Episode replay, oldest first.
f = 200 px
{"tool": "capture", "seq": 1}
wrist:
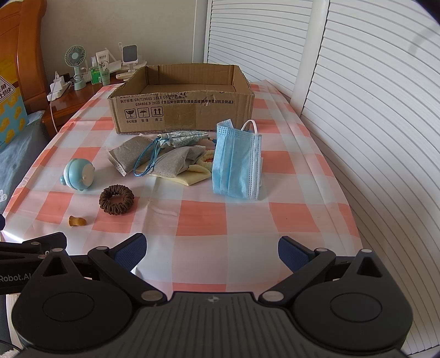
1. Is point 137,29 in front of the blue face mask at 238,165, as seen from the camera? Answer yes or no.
No.
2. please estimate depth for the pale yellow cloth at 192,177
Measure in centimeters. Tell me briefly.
About 27.5 cm from the camera.
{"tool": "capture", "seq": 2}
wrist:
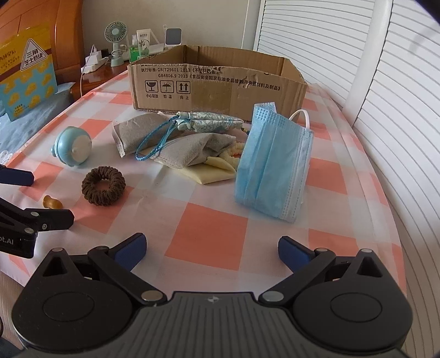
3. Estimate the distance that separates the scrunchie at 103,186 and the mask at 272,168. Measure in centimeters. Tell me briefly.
Approximately 16.0 cm.
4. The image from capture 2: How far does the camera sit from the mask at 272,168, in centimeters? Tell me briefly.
17.0 cm or so.
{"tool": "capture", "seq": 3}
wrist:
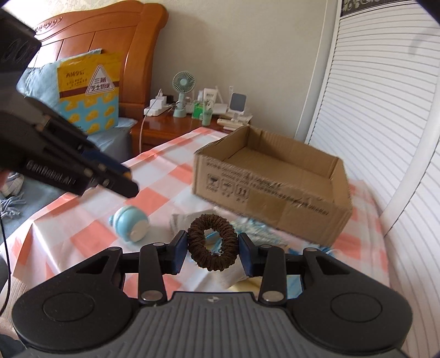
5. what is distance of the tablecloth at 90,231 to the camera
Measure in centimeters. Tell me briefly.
Close to 25.3 cm.
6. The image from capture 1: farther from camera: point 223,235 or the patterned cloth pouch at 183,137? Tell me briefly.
Looks like the patterned cloth pouch at 183,137.
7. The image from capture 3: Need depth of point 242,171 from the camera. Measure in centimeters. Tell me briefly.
Roughly 28.8 cm from the viewpoint.
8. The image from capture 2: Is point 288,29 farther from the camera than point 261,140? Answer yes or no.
Yes.
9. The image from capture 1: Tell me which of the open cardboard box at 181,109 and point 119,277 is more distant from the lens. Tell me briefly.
Farther: the open cardboard box at 181,109
